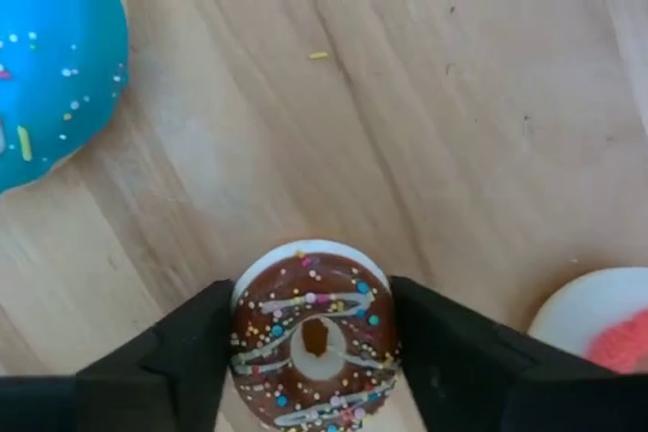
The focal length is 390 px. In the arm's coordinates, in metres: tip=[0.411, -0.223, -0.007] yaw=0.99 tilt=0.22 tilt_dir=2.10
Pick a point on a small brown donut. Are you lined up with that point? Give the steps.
Small brown donut: pixel (313, 341)
Where the gripper would land: (306, 288)
Error right in the picture: about -0.002 m
Error up in the picture: about -0.006 m
Picture right, in the arm's axes = (cos(yaw), sin(yaw)) = (cos(0.99), sin(0.99)) = (0.549, 0.836)
Picture up, in the arm's axes = (-sin(yaw), cos(yaw)) = (-0.836, 0.549)
Move = error right * picture right + error up * picture up = -0.002 * (0.549, 0.836) + (-0.006) * (-0.836, 0.549) = (0.004, -0.005) m
Goal = tip + move = (0.411, -0.223) + (0.004, -0.005) = (0.415, -0.228) m
Length of the move = sqrt(0.004^2 + (-0.005)^2) = 0.006 m
Lined up (within 0.02 m)? 0.006 < 0.02, so yes
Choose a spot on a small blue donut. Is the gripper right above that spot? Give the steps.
Small blue donut: pixel (1, 91)
Where the gripper would land: (306, 288)
Error right in the picture: about -0.061 m
Error up in the picture: about 0.049 m
Picture right, in the arm's axes = (cos(yaw), sin(yaw)) = (cos(0.99), sin(0.99)) = (0.549, 0.836)
Picture up, in the arm's axes = (-sin(yaw), cos(yaw)) = (-0.836, 0.549)
Move = error right * picture right + error up * picture up = -0.061 * (0.549, 0.836) + 0.049 * (-0.836, 0.549) = (-0.074, -0.024) m
Goal = tip + move = (0.411, -0.223) + (-0.074, -0.024) = (0.337, -0.247) m
Length of the move = sqrt((-0.074)^2 + (-0.024)^2) = 0.078 m
Lined up (within 0.02 m)? 0.078 >= 0.02, so no
